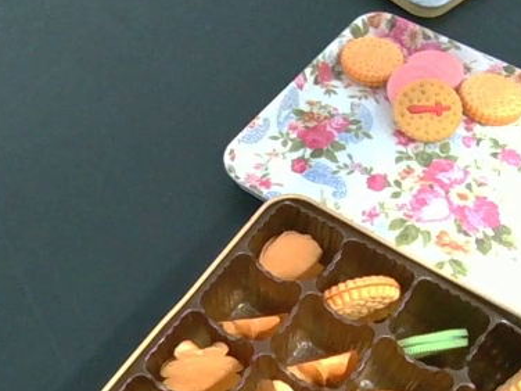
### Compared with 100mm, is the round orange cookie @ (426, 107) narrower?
Yep.

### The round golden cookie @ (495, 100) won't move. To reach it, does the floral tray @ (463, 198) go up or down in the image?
Up.

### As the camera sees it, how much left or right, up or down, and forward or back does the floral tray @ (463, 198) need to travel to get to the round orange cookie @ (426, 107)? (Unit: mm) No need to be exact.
16mm to the left / 69mm up / 26mm forward.

